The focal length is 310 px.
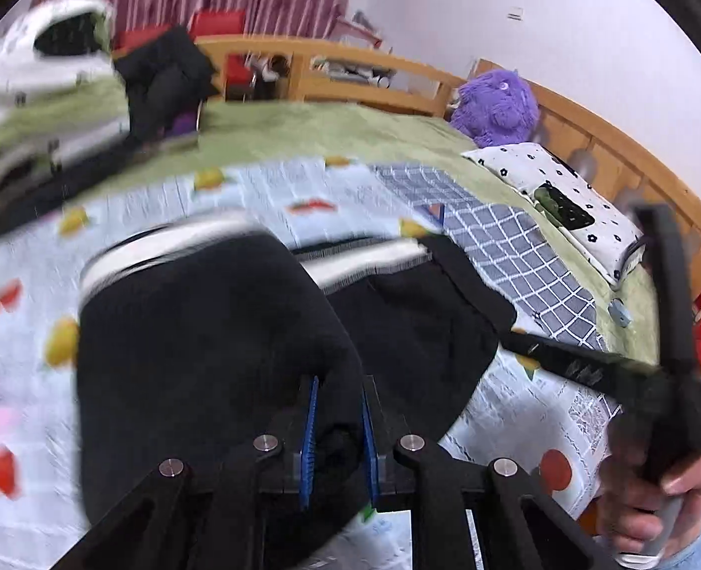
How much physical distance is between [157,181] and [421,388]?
53.3cm

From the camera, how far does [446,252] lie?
364mm

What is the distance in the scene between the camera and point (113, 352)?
18.2 centimetres

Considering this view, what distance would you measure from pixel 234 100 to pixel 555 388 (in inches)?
69.93

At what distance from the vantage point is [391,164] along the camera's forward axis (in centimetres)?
66.1

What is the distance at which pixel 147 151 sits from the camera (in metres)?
0.505

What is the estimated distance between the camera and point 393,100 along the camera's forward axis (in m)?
1.072

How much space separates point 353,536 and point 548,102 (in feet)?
4.720

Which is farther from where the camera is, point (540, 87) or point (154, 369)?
point (540, 87)

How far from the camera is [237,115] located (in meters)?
0.740

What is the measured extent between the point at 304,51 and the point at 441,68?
1030 mm

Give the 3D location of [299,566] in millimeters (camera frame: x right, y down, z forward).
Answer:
(-33, 194, 144)

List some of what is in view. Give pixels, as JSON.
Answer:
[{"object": "fruit-print sheet", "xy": [32, 508]}, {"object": "white-striped waistband", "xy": [166, 243]}]

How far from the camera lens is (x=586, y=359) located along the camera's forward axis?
0.118 meters

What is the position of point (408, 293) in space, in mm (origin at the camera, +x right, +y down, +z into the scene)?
(60, 8, 319)

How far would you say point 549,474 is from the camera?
0.221 meters

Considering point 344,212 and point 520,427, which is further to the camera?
point 344,212

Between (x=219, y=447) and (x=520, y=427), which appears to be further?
(x=520, y=427)
